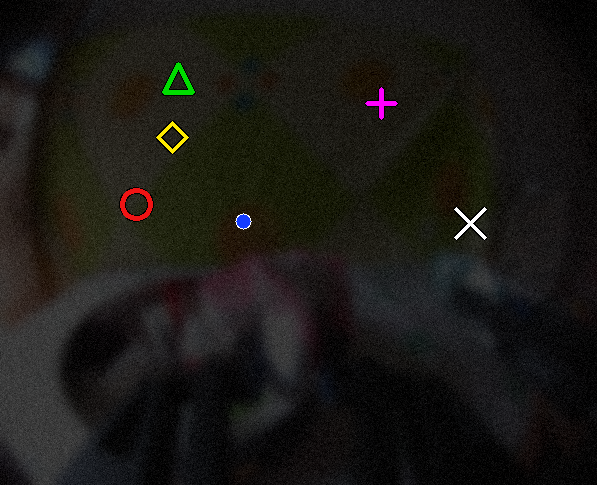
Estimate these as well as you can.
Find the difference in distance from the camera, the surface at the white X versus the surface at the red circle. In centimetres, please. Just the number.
9.5
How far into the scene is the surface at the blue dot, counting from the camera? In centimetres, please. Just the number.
47.7
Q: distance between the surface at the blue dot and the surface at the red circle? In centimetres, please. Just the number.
26.8
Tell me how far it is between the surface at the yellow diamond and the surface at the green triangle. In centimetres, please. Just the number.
15.2
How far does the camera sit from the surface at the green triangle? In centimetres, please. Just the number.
35.5
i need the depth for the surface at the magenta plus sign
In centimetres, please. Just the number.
41.4
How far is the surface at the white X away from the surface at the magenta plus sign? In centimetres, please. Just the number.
43.6
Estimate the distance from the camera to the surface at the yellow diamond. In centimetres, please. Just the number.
40.0
